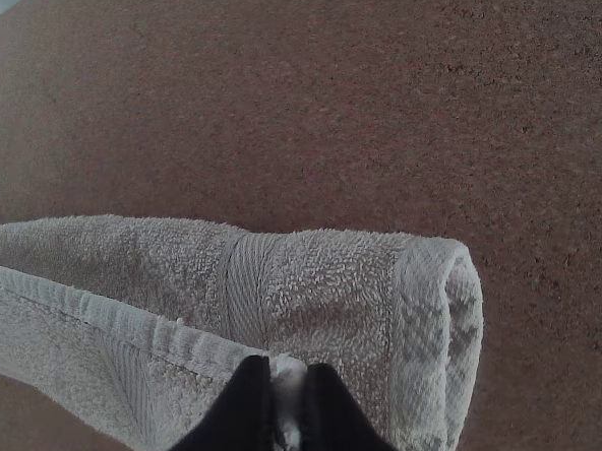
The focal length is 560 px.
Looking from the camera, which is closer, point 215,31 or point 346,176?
point 346,176

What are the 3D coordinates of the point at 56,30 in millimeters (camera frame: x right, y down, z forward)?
(-164, -133, 320)

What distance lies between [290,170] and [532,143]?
0.310ft

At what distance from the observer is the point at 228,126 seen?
0.776 feet

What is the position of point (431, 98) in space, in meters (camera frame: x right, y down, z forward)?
(0.047, -0.046, 0.193)

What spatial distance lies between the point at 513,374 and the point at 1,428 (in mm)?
334

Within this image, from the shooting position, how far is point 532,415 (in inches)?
6.46

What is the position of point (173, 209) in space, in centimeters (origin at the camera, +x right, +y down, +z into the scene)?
(-5.7, -0.7, 24.7)

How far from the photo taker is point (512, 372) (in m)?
0.17

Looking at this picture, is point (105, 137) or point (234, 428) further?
point (105, 137)

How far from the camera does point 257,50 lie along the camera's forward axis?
0.765 feet

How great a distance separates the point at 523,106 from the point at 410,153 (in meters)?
0.05

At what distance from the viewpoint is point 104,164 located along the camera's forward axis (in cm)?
27.5

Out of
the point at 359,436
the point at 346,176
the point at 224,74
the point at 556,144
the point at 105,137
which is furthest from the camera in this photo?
the point at 105,137

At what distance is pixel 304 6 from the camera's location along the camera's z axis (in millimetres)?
224

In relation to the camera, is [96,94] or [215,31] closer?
[215,31]

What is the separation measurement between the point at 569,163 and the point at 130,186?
198 mm

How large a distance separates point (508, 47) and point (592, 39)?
0.03 metres

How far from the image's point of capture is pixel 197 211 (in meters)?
0.24

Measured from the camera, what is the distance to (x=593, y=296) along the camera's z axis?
159mm

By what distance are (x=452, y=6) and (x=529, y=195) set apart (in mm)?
78

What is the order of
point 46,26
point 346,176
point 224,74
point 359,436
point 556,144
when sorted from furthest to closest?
point 46,26 > point 224,74 > point 346,176 > point 556,144 > point 359,436

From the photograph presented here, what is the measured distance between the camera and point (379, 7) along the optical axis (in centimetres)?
20.7
